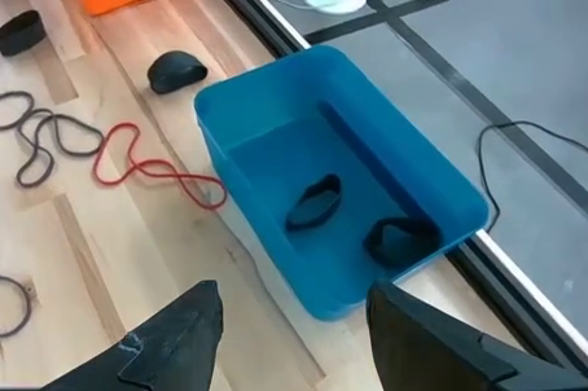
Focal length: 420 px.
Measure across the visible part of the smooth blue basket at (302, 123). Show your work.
Real size ~ 18.5 cm
Edges: (272, 63), (406, 274)
Size in the image = sqrt((406 - 272)**2 + (274 - 63)**2) = 250 px
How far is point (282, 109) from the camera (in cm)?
35.8
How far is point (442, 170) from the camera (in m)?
0.28
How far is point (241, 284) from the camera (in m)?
0.30
